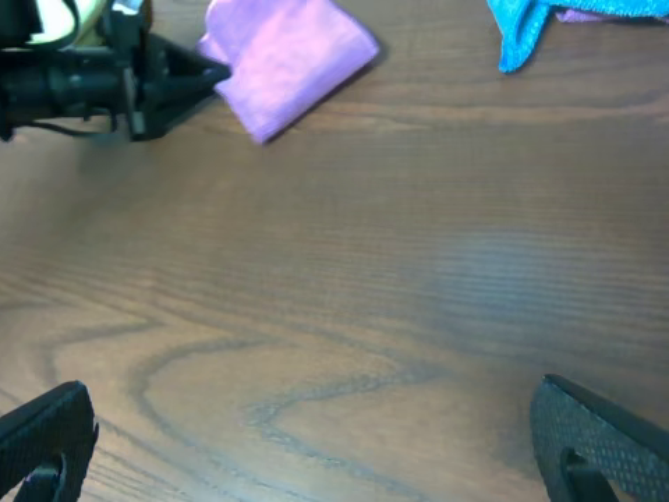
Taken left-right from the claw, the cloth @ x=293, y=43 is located 0.01 metres left.
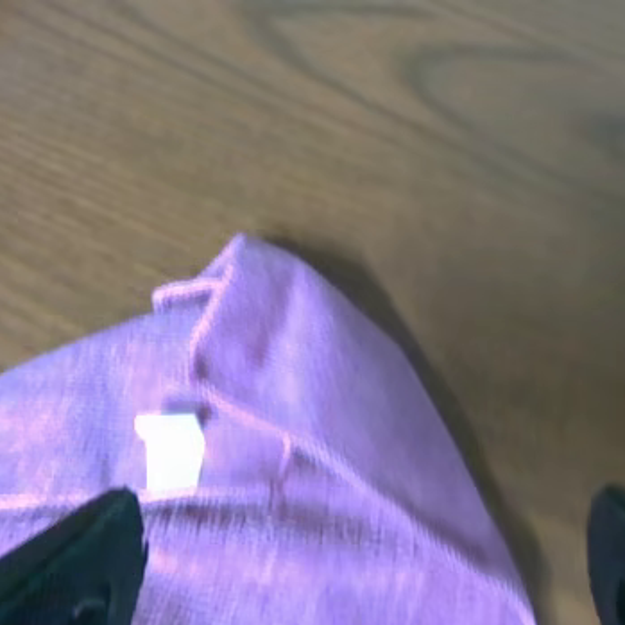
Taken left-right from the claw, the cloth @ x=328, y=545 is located 0.01 metres left.
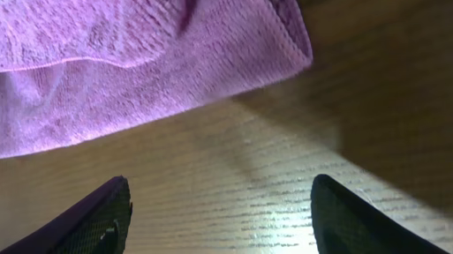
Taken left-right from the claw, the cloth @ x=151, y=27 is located 0.03 metres left.
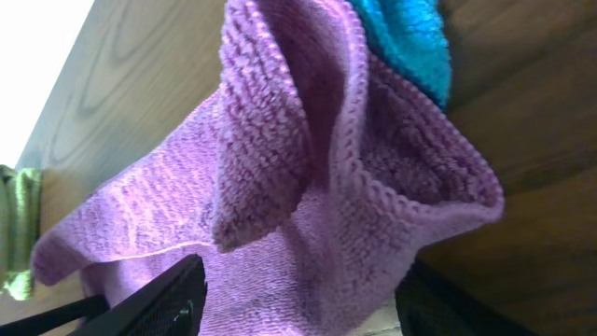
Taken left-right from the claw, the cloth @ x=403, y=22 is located 0.03 metres right.
